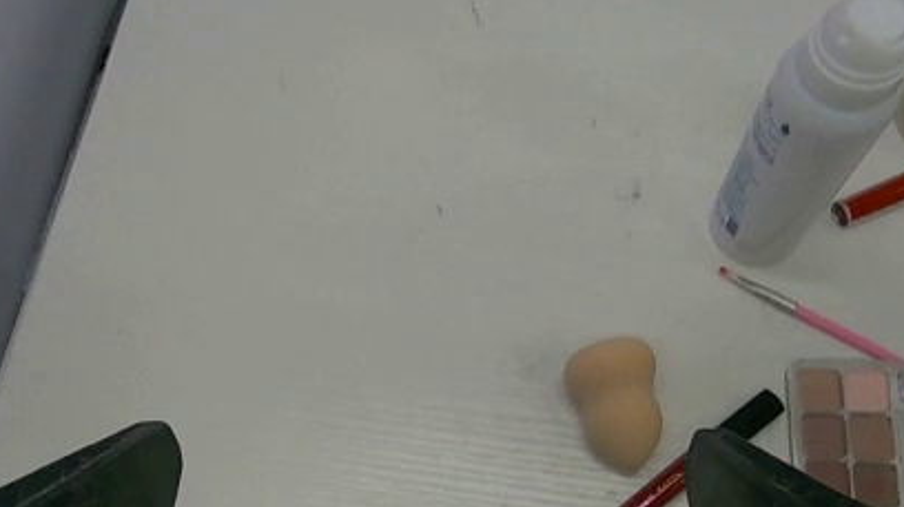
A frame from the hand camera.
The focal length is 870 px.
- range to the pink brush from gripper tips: 0.291 m
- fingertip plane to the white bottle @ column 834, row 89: 0.160 m
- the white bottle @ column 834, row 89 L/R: right
